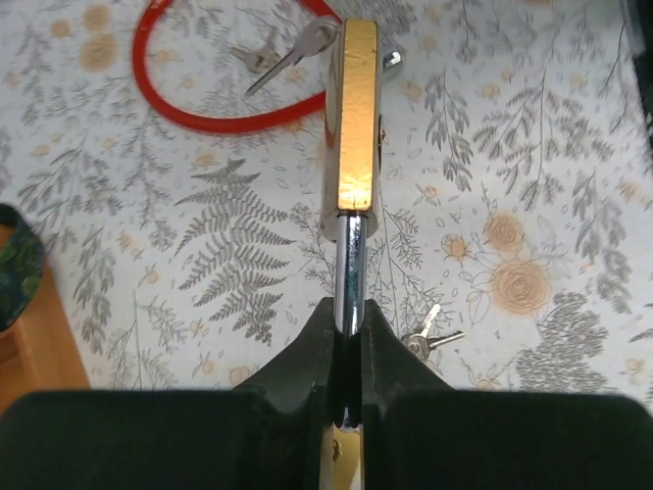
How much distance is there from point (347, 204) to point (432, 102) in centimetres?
28.5

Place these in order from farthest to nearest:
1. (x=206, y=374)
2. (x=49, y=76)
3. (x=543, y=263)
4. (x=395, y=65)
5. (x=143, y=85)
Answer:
(x=49, y=76)
(x=143, y=85)
(x=395, y=65)
(x=206, y=374)
(x=543, y=263)

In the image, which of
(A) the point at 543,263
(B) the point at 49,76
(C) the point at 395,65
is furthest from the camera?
(B) the point at 49,76

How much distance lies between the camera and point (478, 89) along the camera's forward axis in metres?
0.353

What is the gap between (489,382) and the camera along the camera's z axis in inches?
11.95

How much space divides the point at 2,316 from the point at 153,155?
0.168 m

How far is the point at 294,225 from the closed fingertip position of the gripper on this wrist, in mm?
213

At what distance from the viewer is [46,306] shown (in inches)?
14.14

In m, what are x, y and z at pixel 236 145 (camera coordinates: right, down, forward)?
(-0.076, -0.085, 0.382)

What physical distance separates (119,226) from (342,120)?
33.1 cm

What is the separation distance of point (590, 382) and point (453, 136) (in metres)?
0.208

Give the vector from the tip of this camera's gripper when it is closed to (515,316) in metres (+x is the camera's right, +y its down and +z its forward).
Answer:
(0.130, 0.032, 0.161)

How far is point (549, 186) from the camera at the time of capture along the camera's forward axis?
32.5cm

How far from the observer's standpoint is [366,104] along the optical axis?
0.109m

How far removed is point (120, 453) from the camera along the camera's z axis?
0.032m

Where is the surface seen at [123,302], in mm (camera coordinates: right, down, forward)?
(-166, 47, 370)

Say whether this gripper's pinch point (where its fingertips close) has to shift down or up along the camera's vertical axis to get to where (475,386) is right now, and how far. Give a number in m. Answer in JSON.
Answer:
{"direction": "down", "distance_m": 0.080}

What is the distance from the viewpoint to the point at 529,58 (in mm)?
350

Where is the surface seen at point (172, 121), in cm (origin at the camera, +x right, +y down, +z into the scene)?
(-13.5, -10.9, 39.9)

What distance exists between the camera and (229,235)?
0.366m

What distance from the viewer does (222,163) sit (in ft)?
1.249

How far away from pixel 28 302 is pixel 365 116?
0.331 meters

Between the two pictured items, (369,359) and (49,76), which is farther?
(49,76)

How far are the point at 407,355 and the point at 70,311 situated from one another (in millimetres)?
367

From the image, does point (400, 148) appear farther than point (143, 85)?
No

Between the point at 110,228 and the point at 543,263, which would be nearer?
the point at 543,263

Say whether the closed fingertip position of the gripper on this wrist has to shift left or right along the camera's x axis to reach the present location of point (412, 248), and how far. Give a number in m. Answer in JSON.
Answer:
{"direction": "right", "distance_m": 0.059}
